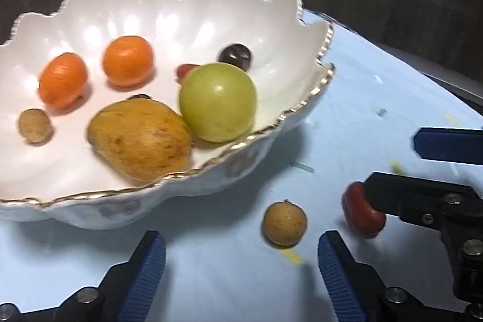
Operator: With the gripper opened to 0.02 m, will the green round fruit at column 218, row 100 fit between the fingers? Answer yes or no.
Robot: no
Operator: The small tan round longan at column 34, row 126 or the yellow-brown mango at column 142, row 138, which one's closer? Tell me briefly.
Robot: The yellow-brown mango is closer.
